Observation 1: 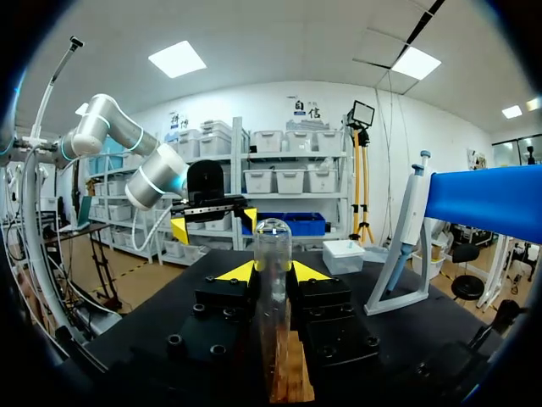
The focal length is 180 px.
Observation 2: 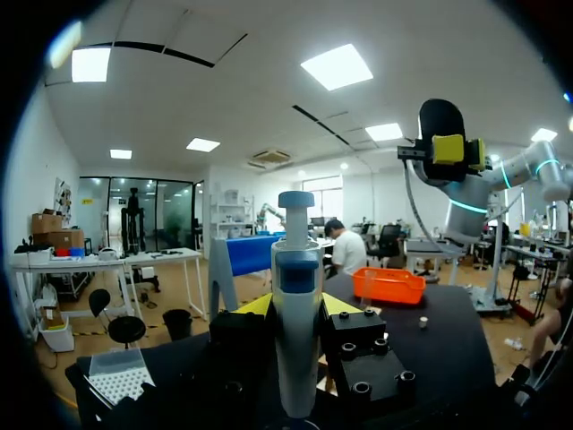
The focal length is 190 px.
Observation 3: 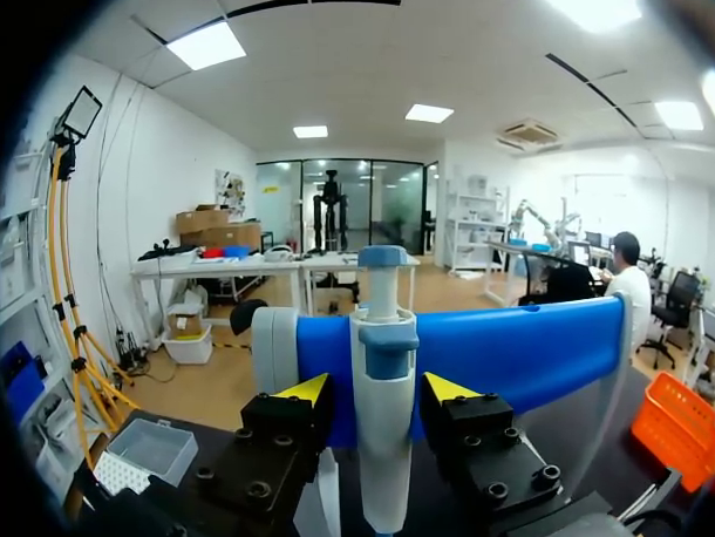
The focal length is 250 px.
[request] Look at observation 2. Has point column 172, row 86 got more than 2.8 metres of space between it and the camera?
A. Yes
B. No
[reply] B. No
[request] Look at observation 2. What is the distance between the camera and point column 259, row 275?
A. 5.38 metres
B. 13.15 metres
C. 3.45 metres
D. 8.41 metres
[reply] C. 3.45 metres
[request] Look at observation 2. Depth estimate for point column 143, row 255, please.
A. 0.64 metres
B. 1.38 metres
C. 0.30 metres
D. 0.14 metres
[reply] B. 1.38 metres
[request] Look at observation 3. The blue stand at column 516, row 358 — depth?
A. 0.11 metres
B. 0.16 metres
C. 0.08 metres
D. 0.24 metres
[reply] A. 0.11 metres
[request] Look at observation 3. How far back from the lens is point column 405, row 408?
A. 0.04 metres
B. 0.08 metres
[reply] B. 0.08 metres
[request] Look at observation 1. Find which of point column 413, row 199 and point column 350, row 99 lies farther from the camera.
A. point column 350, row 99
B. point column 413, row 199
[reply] A. point column 350, row 99
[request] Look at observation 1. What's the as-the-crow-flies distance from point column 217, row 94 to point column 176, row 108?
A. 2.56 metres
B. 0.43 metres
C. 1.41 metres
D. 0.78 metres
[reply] D. 0.78 metres
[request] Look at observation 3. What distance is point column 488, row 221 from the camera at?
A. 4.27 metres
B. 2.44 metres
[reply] A. 4.27 metres
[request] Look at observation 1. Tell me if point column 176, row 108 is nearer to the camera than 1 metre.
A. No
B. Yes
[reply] A. No
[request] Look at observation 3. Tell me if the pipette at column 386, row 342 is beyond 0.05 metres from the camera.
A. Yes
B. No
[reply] A. Yes
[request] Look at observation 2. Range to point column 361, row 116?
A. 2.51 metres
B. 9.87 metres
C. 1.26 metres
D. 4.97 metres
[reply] A. 2.51 metres
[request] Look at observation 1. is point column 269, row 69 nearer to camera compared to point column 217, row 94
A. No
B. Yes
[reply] B. Yes
